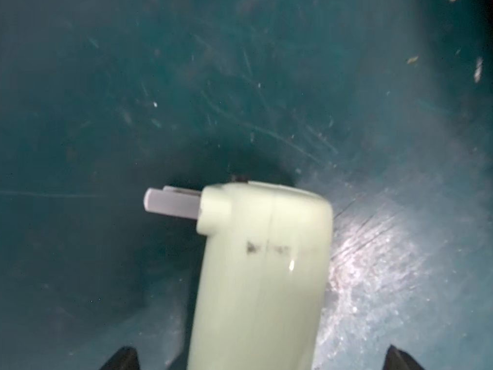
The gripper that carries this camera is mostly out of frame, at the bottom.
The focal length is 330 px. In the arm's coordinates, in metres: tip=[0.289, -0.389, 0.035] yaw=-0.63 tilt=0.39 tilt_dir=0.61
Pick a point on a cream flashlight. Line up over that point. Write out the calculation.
Cream flashlight: pixel (255, 306)
Spot straight below the gripper: (261, 369)
Gap right in the image ~ -0.003 m
Gap up in the image ~ 0.021 m
Image right, in the arm's axes = (cos(yaw), sin(yaw)) = (cos(-0.63), sin(-0.63)) = (0.808, -0.589)
Image up, in the arm's axes = (-sin(yaw), cos(yaw)) = (0.589, 0.808)
Move = gap right * image right + gap up * image up = -0.003 * (0.808, -0.589) + 0.021 * (0.589, 0.808) = (0.010, 0.019) m
New position = tip + move = (0.289, -0.389) + (0.010, 0.019) = (0.299, -0.370) m
Distance to move = sqrt(0.010**2 + 0.019**2) = 0.021 m
Lined up already (within 0.02 m)? 0.021 >= 0.02, so no
